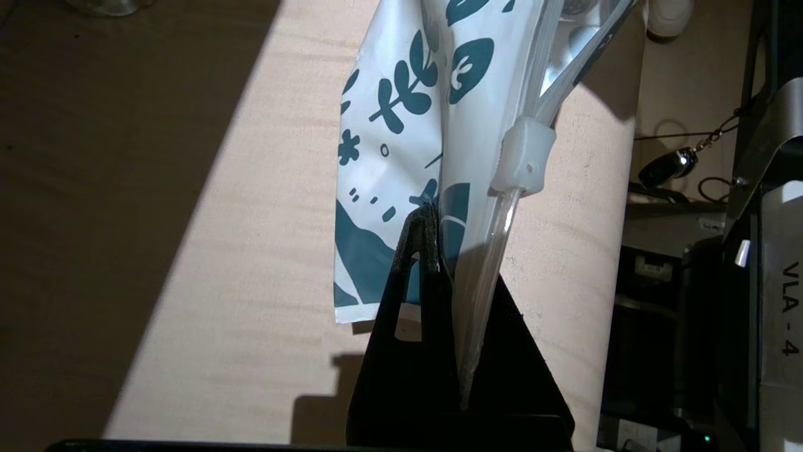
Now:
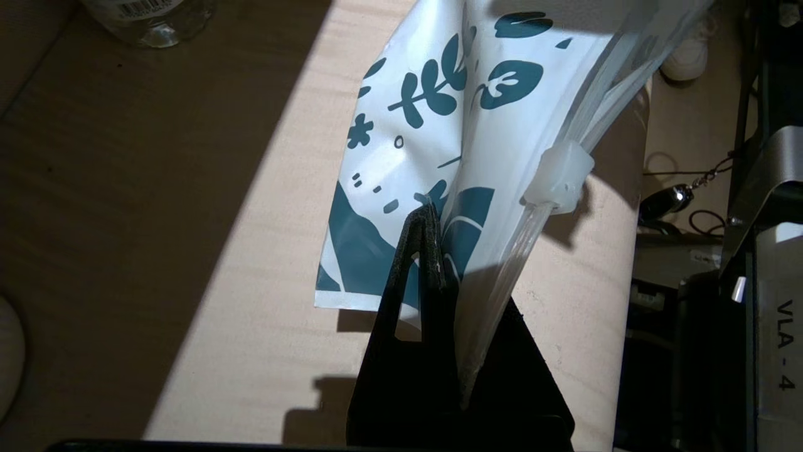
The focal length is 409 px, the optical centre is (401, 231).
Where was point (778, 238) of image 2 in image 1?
[784, 198]
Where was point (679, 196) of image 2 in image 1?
[682, 160]
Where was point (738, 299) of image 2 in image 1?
[741, 263]
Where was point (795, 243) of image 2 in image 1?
[800, 202]
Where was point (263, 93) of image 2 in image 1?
[227, 60]
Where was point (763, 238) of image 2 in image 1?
[769, 199]
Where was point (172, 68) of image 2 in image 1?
[132, 37]
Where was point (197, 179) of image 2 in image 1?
[161, 152]
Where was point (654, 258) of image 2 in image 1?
[659, 227]
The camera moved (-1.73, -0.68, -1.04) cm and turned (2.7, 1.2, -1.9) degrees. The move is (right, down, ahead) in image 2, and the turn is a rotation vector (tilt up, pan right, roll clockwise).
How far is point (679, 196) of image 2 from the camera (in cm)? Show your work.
In image 1: (682, 160)
Lens distortion: small
Without the rotation = (682, 160) rotated by (-2.7, -1.2, 1.9) degrees = (670, 190)
Shift in x = 670 - 679 = -9 px, too small to triangulate
Estimated depth ≈ 45.2 cm
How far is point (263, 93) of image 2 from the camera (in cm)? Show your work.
In image 1: (227, 60)
Lens distortion: small
Without the rotation = (227, 60) rotated by (-2.7, -1.2, 1.9) degrees = (226, 75)
Shift in x = 226 - 263 = -37 px
Pixels from centre = 226 - 401 = -175 px
Depth = (focal length · move right - pixels from centre · move ahead) / shift = (409 · (-1.73) - (-175) · (-1.04)) / (-37) = (-707.57 - 182) / (-37) = -889.57 / (-37) = 24.0 cm
